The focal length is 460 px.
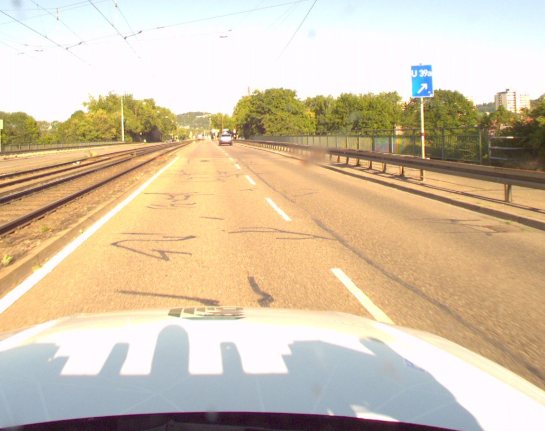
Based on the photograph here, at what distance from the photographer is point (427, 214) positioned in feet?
29.9

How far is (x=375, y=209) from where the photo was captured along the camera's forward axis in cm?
970

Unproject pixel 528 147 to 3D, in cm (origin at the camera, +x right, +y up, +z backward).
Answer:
(760, 216, -1529)

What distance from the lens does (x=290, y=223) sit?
816cm

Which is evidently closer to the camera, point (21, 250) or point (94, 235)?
point (21, 250)

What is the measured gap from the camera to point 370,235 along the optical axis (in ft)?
24.0

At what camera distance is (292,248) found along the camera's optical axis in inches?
254

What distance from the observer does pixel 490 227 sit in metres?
7.94

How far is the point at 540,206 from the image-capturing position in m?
9.11

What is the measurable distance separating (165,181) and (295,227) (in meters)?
8.00

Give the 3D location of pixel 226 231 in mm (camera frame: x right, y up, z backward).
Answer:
(-788, -247, -7398)

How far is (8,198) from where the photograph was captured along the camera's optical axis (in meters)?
9.77

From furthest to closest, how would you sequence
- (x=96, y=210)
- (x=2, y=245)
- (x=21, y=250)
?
(x=96, y=210) > (x=2, y=245) > (x=21, y=250)

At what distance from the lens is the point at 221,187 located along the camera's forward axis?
44.2ft

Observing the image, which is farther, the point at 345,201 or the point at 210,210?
the point at 345,201

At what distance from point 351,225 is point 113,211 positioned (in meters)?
4.59

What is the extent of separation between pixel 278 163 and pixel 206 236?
1588 cm

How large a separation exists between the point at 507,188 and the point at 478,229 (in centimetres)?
248

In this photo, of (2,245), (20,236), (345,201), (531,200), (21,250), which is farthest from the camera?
(345,201)

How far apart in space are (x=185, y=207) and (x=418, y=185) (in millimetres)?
6302

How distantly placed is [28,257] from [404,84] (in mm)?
11114

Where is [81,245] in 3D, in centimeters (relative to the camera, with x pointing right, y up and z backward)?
(-273, -43, -635)

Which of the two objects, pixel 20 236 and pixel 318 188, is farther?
pixel 318 188
